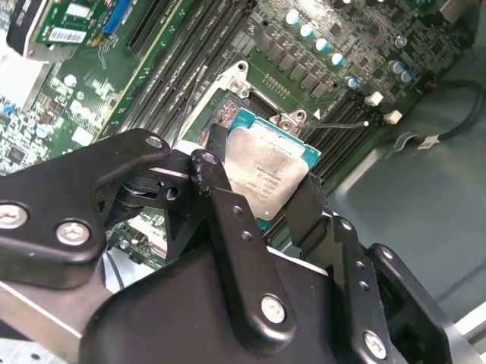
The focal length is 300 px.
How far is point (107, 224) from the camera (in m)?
0.10
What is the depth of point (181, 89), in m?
0.22
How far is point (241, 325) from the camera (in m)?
0.06
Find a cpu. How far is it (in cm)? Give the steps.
Position in the image: (266, 170)
Endpoints: (226, 139), (293, 192)
Apparent span = √((293 − 226)² + (192 − 139)²) = 85 px
Physical span ≈ 4.4 cm
Depth = focal length × physical span ÷ apparent span = 300 × 4.4 ÷ 85 = 15.5 cm
